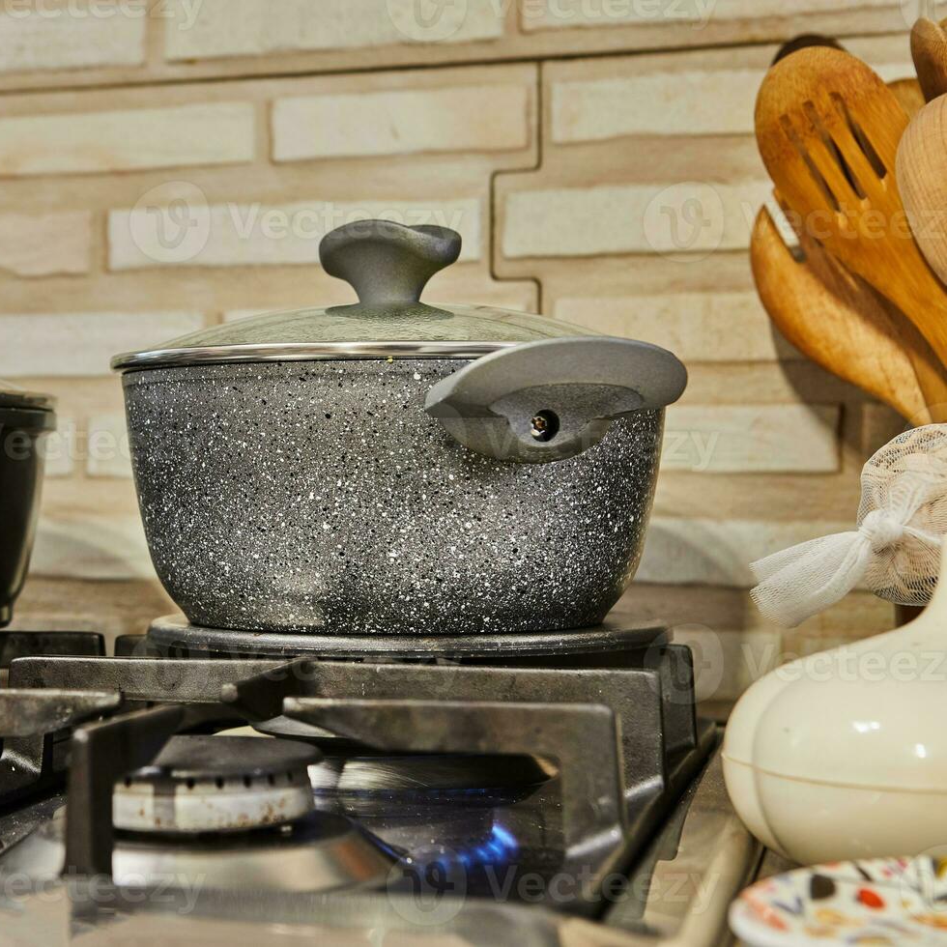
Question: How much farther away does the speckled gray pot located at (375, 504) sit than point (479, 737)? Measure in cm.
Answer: 10.6 cm

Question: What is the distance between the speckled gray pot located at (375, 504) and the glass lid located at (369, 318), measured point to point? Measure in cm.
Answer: 7.5 cm

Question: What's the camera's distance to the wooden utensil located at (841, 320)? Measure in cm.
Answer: 91.3 cm

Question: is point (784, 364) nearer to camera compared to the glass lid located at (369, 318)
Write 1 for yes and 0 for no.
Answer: 0

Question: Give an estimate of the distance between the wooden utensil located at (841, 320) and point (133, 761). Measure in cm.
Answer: 41.5 cm

